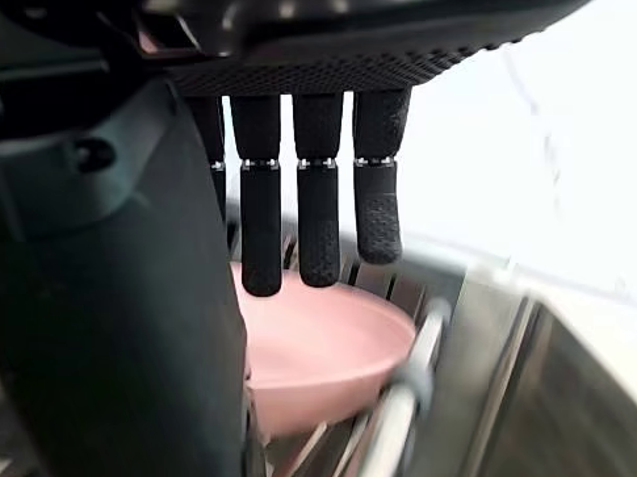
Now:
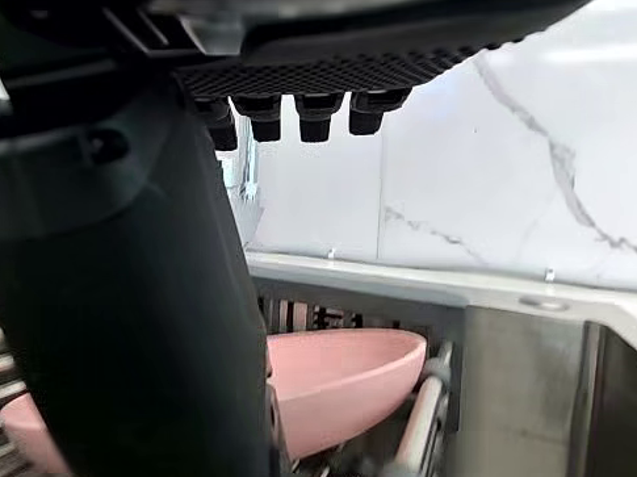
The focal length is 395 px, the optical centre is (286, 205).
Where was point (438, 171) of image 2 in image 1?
[432, 142]
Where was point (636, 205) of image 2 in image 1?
[612, 209]
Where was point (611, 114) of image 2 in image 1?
[612, 117]
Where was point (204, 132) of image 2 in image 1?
on the gripper
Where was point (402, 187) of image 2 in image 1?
hidden
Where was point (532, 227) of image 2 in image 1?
[508, 213]
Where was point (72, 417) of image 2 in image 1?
on the gripper
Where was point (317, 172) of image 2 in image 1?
hidden
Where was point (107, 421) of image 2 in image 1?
on the gripper
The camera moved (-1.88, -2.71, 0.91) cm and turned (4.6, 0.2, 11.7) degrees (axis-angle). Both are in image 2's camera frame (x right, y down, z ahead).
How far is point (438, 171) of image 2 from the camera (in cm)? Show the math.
In image 1: (432, 142)
Lens distortion: small
Corrected for the turn = (432, 142) rotated by (-4.6, -0.2, -11.7) degrees = (416, 146)
Shift in y = 146 - 171 = -25 px
Pixels from centre = 146 - 205 = -59 px
Depth = (focal length × move down - pixels from centre × move ahead) / shift = (395 × (-2.71) - (-59) × 0.91) / (-25) = (-1070.45 - (-53.69)) / (-25) = -1016.76 / (-25) = 40.7 cm
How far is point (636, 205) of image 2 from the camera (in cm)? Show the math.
In image 1: (612, 209)
Lens distortion: small
Corrected for the turn = (612, 209) rotated by (-4.6, -0.2, -11.7) degrees = (606, 175)
Shift in x = 606 - 636 = -30 px
Pixels from centre = 606 - 286 = 320 px
Depth = (focal length × move right - pixels from centre × move ahead) / shift = (395 × (-1.88) - 320 × 0.91) / (-30) = (-742.6 - 291.2) / (-30) = -1033.8 / (-30) = 34.5 cm
